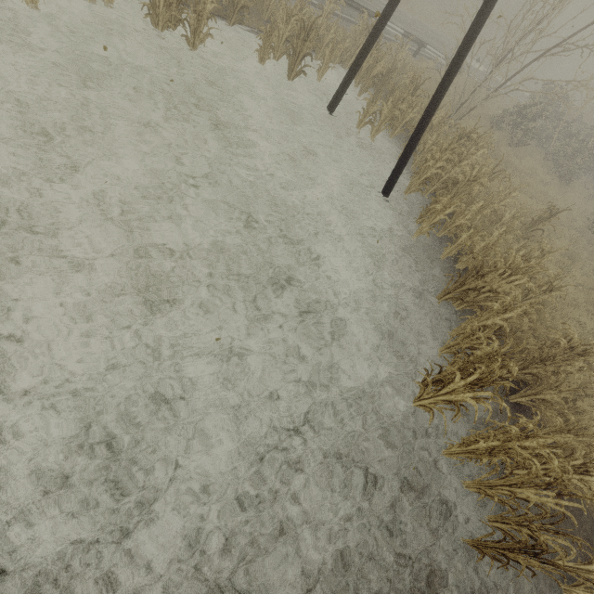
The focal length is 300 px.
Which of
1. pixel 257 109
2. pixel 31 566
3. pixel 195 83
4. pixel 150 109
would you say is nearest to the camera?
pixel 31 566

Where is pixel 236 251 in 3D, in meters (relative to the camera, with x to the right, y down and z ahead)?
(-1.18, -0.89, 5.76)

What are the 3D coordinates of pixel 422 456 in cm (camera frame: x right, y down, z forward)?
(222, 281, 523)

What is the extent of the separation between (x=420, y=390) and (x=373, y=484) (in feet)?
5.83

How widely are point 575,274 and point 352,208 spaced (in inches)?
375

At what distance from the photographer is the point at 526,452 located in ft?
15.7

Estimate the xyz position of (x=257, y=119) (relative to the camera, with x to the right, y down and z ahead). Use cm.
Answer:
(-109, -493, 824)

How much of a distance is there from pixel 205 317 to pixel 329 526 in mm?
3503

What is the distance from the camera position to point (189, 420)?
159 inches

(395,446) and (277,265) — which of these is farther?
(277,265)

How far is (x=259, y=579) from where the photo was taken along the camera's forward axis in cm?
352

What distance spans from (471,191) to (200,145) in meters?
8.01

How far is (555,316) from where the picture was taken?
9.32 metres

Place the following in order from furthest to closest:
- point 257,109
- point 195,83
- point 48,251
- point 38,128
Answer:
point 257,109 → point 195,83 → point 38,128 → point 48,251

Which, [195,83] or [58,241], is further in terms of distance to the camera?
[195,83]

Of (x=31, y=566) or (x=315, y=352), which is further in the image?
(x=315, y=352)

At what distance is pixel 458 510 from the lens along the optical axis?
502cm

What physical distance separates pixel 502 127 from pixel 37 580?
24.1m

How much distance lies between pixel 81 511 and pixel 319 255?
5508 millimetres

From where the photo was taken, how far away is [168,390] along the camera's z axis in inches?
161

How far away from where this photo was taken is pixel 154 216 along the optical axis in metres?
5.38

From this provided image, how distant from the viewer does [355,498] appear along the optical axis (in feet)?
14.5

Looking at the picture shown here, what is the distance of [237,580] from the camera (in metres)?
3.44
